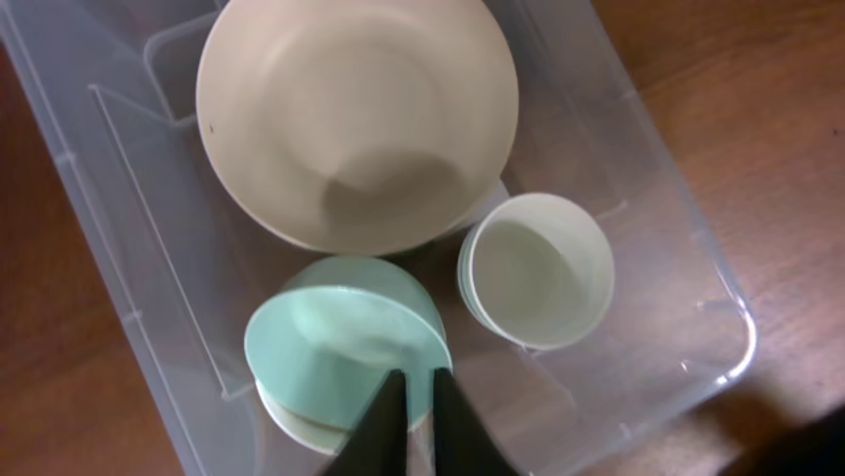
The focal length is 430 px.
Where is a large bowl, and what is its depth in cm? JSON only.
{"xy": [359, 94], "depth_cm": 32.3}
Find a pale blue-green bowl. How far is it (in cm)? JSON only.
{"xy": [350, 325], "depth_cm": 28.2}
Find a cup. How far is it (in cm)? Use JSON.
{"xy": [535, 262], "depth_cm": 29.2}
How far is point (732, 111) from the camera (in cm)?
37.8
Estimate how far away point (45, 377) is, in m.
0.308
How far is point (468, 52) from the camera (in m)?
0.301
